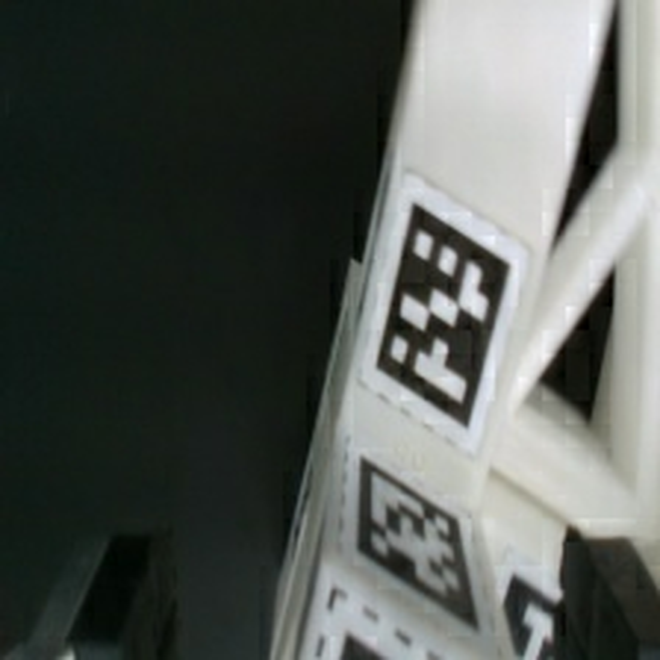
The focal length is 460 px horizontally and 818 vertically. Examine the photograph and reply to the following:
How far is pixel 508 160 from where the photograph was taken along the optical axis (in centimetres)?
9.0

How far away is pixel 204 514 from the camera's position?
0.213 m

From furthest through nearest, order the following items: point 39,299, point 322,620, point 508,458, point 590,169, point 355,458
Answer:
1. point 39,299
2. point 590,169
3. point 508,458
4. point 355,458
5. point 322,620

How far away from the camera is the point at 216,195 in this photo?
19.2 centimetres

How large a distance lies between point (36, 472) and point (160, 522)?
0.192 feet

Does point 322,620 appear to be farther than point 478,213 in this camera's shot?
No

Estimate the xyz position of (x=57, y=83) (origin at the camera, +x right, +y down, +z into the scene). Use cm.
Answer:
(-11.3, -5.5, 19.0)

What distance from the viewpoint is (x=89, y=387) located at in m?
0.208

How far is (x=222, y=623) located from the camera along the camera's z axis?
221mm

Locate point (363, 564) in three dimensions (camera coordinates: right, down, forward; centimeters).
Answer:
(0.4, 2.0, 7.0)

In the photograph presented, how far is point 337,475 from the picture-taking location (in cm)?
8.4

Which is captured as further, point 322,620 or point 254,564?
point 254,564

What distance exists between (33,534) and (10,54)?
12.2 cm

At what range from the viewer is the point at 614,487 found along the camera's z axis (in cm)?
11.1

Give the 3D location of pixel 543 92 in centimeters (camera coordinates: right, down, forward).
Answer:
(3.9, -2.5, 8.8)

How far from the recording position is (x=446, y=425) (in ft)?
0.319

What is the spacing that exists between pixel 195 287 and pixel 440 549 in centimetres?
14.3

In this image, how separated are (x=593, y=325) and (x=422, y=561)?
0.478ft

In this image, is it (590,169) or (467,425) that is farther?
(590,169)

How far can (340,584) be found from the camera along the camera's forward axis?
0.068 metres

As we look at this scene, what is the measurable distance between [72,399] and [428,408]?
0.177 meters

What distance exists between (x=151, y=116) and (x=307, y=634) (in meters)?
0.157

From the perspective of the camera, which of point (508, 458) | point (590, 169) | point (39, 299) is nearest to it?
point (508, 458)
